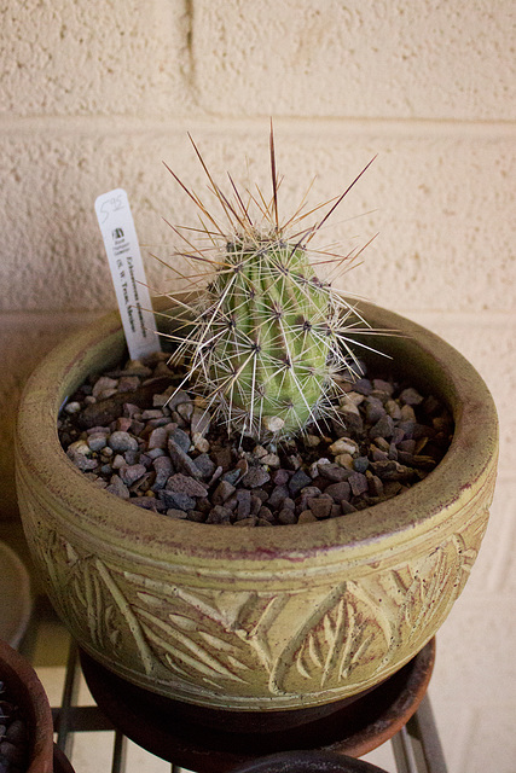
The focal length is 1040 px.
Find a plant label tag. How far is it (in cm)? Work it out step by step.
Location: (127, 273)
Opposite edges: (109, 191), (145, 355)
Span in the image = √((145 − 109)² + (355 − 191)²) = 168 px
Actual span ≈ 9.8 cm
Distance = focal length × actual span ÷ span in the image = 1040 × 9.8 ÷ 168 = 60.7 cm
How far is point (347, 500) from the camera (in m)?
0.527
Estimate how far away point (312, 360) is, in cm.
55.0
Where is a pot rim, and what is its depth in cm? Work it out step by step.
Location: (277, 538)
Opposite edges: (19, 465), (494, 458)
Span in the image = √((494 − 19)² + (465 − 458)²) = 475 px
Actual span ≈ 22.3 cm
Distance = focal length × actual span ÷ span in the image = 1040 × 22.3 ÷ 475 = 48.8 cm
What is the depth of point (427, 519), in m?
0.468
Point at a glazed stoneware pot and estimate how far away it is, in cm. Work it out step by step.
Location: (256, 575)
Opposite edges: (35, 561), (481, 539)
Span in the image = √((481 − 35)² + (561 − 539)²) = 447 px
Actual span ≈ 20.2 cm
Distance = focal length × actual span ÷ span in the image = 1040 × 20.2 ÷ 447 = 47.0 cm
